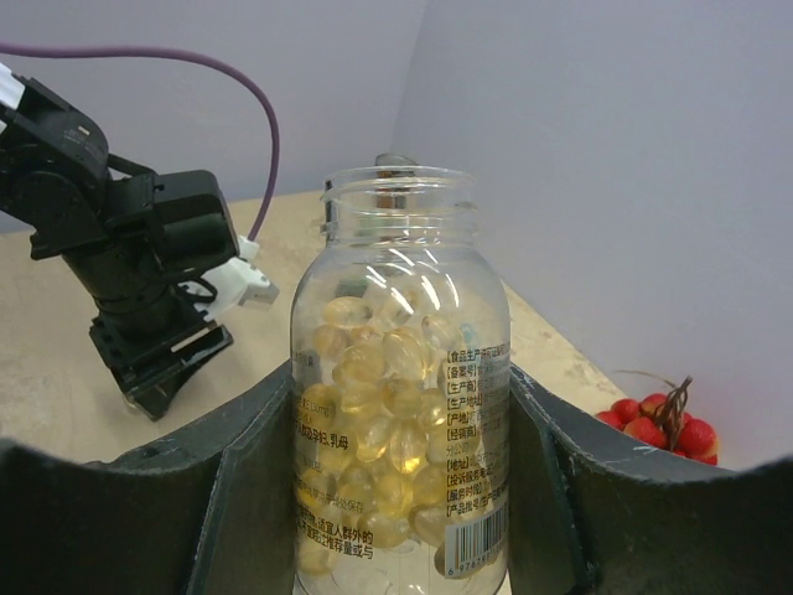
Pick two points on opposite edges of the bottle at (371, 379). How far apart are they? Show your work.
Actual size ≈ 4.5 cm
Opposite edges: (294, 379), (508, 379)
Size in pixels = 508 − 294 = 214 px
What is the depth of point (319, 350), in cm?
9.6
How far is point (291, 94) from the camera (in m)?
0.755
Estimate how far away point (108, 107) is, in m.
0.618
